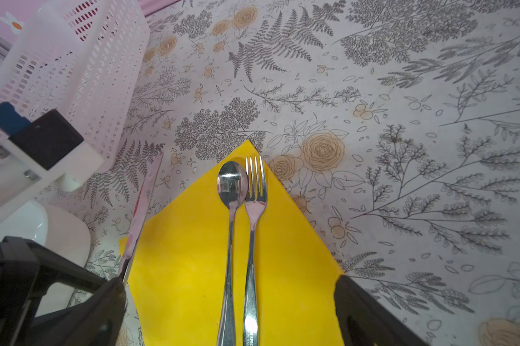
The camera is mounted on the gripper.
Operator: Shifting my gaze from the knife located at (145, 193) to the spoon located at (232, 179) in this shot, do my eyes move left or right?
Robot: Right
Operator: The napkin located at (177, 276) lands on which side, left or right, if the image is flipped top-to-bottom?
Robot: Left
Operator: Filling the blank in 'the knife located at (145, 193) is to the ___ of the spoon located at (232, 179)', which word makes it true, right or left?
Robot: Left
